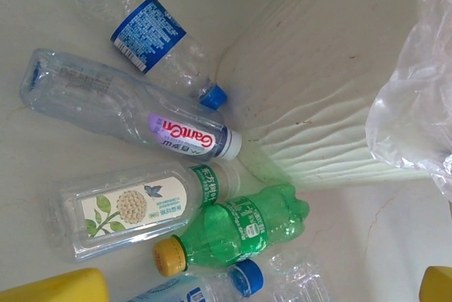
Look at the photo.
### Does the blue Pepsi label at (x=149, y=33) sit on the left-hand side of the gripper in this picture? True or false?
True.

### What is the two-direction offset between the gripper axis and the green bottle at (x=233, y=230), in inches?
left 0.9, then down 3.8

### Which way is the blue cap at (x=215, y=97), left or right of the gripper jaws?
left

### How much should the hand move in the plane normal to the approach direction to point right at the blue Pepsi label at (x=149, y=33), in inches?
left 3.8, then up 2.3

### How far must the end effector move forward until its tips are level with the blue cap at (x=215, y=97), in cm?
24.8

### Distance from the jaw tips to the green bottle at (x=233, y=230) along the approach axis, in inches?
6.0

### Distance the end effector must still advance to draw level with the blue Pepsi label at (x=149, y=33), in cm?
22.3

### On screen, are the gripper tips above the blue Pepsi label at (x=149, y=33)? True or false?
False.

